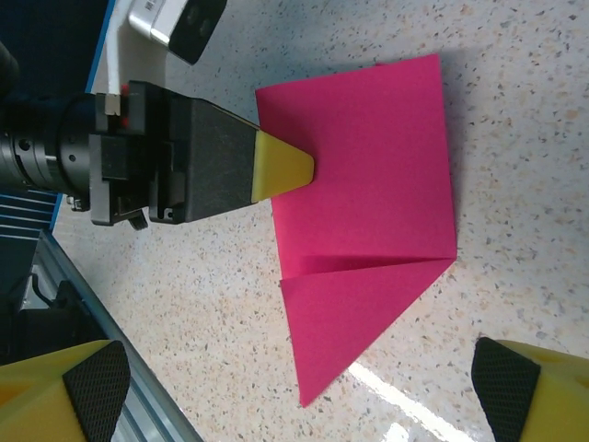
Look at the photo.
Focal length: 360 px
camera range to the sheet at <367, 184>: 192 millimetres.
lens-to-point <77, 219> distance: 563 millimetres.
point <222, 221> z distance from camera: 307 millimetres.
